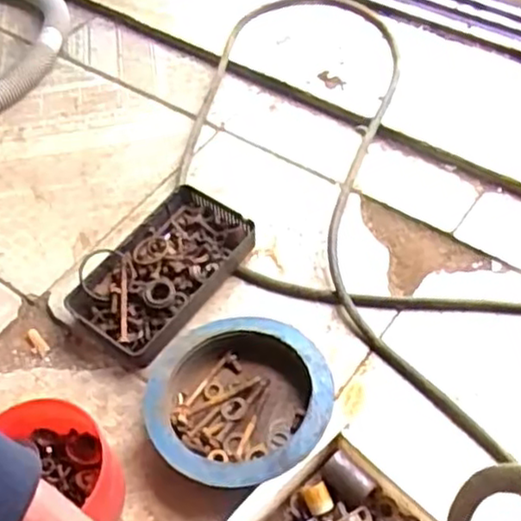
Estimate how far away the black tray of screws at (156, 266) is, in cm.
67.8
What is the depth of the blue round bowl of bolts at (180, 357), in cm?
58.5
